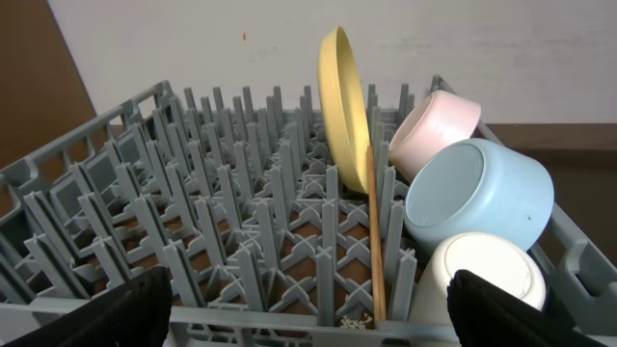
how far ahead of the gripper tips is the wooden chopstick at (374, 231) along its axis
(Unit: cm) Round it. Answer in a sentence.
Along the tool axis, the wooden chopstick at (374, 231) sits beyond the tool tip by 16 cm.

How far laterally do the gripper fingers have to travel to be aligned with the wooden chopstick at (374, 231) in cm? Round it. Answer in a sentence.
Laterally, the wooden chopstick at (374, 231) lies away from the gripper tips by 6 cm right.

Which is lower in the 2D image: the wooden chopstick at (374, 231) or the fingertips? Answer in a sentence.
In the 2D image, the fingertips appear lower than the wooden chopstick at (374, 231).

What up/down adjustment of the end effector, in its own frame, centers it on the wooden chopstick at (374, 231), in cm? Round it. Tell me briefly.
It's 10 cm down.

